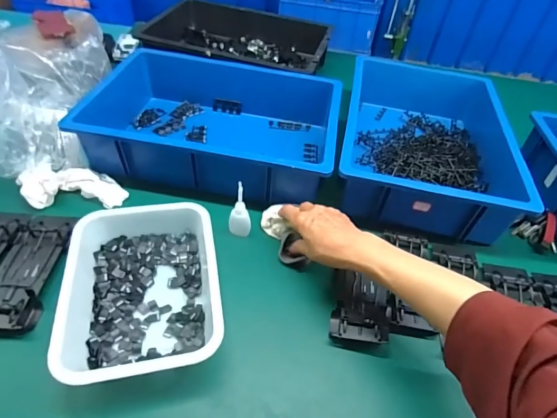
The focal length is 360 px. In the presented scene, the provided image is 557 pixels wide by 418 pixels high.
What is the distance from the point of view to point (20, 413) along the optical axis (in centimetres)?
39.7

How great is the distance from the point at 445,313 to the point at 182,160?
45.1 centimetres

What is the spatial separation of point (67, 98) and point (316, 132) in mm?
494

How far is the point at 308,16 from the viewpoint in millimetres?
1978

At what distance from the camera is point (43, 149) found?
65.4 cm

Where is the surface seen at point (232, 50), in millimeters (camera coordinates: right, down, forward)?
(-130, -440, 1035)

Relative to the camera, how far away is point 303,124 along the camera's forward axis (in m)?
0.836

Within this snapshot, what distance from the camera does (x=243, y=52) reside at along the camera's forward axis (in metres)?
1.040

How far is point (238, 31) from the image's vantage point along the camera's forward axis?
3.608ft

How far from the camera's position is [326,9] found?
1.985 metres

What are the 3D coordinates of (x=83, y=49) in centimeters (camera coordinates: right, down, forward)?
(-37.1, -30.2, 70.8)

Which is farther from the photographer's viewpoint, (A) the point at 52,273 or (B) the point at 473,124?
(B) the point at 473,124

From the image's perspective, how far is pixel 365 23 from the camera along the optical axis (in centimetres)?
203.6

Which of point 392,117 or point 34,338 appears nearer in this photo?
point 34,338

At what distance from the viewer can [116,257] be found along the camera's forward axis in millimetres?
533

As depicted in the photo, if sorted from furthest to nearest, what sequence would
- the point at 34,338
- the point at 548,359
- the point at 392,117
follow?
the point at 392,117 → the point at 34,338 → the point at 548,359

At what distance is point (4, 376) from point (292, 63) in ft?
2.943

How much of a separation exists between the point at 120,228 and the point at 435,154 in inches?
23.23

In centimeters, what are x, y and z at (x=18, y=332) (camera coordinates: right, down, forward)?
(-32.8, 15.6, 45.9)

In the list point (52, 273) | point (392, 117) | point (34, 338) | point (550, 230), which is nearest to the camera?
point (34, 338)

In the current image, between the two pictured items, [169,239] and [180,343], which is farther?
[169,239]

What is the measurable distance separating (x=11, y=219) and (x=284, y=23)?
842mm

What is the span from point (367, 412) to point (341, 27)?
2057 mm
